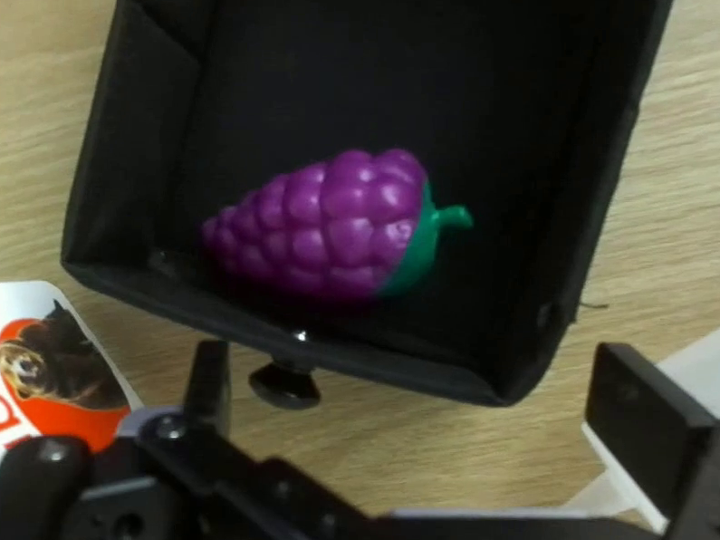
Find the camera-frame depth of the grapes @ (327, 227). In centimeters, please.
~19.4 cm
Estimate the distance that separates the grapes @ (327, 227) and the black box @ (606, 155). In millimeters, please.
~75 mm
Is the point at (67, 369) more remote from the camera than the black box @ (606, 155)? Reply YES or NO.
YES
